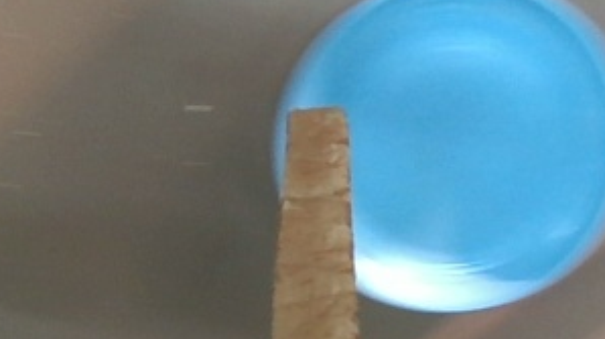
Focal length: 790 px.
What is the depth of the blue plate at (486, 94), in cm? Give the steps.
Physical size ≈ 20.2 cm
Edges: (358, 4), (567, 271)
Size in pixels = √((567 - 358)² + (271 - 4)²) = 339 px
Distance from the camera = focal length · physical size / size in pixels = 790 · 20.2 / 339 = 47.1 cm
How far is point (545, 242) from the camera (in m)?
0.49
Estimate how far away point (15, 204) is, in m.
0.48
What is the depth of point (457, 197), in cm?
48.4
